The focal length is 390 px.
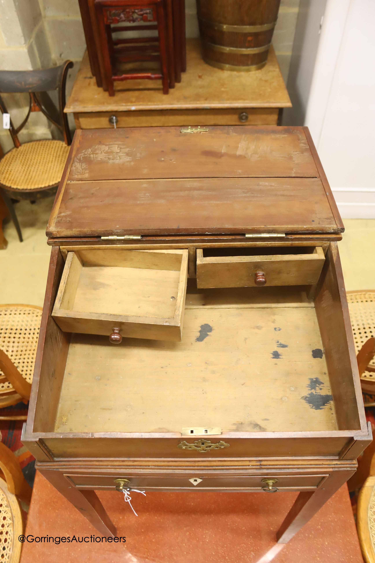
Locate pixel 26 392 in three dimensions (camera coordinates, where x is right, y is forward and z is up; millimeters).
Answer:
(-685, 1651, -470)

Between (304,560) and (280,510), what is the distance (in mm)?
180

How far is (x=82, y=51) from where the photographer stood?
7.91 ft

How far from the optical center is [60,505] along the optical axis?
161cm

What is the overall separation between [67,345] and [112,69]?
1.40 m

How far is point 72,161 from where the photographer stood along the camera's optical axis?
1.51 metres

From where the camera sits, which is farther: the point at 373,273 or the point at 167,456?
the point at 373,273

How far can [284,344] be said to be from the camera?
1364 millimetres

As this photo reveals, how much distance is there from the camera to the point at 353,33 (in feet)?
5.95

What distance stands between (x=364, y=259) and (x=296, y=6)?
61.0 inches

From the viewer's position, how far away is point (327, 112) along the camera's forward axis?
2109 millimetres

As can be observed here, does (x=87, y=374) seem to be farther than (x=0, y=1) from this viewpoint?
No

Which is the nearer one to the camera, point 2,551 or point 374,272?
point 2,551

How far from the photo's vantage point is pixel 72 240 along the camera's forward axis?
1303mm

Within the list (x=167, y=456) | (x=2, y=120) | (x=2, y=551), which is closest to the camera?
(x=167, y=456)

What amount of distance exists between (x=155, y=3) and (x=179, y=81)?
1.28 ft

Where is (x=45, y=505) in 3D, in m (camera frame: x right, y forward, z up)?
(-0.58, 1.60, -0.92)

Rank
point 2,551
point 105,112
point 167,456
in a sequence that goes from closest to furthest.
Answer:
point 167,456 < point 2,551 < point 105,112

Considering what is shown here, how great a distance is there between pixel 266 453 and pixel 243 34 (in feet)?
6.01

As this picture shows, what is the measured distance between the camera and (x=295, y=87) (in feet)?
7.61

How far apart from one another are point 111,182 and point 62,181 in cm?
18

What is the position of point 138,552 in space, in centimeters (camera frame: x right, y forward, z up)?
(-19, 152, -106)

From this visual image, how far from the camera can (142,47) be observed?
2.08m
